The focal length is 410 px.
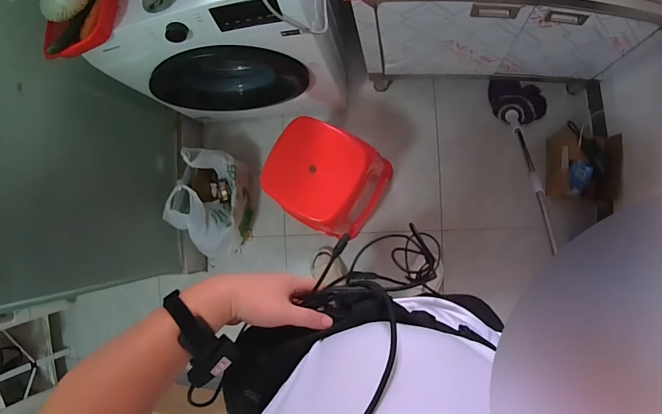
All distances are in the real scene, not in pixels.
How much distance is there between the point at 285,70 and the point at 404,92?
517 millimetres

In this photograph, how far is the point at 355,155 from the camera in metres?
1.08

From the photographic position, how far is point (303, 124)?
111.2 centimetres

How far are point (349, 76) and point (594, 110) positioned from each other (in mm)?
902

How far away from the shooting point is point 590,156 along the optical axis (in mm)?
1171

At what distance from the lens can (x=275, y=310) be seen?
16.59 inches

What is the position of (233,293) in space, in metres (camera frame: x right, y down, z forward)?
(-0.100, 0.088, 0.407)

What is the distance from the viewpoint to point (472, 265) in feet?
4.37

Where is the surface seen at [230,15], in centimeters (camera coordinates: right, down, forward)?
(-21.4, -40.0, 77.8)

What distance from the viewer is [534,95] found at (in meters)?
1.31

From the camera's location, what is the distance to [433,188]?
138.7 cm

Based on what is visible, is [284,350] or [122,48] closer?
[284,350]

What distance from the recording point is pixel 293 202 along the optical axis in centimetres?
113.0

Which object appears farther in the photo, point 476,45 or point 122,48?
point 476,45

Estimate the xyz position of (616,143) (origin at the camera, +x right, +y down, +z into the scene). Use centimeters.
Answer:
(91.9, -22.5, 109.5)

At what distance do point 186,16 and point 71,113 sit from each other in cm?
42.3

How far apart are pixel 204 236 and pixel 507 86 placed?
3.805ft

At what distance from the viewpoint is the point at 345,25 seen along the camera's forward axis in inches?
51.03

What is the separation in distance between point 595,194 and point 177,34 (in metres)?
1.33

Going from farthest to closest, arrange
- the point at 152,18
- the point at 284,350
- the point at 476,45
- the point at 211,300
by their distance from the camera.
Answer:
1. the point at 476,45
2. the point at 152,18
3. the point at 284,350
4. the point at 211,300

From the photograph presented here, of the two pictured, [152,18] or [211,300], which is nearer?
[211,300]

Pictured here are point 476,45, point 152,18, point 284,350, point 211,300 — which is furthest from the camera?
point 476,45

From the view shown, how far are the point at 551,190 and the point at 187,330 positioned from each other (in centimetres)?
128.3
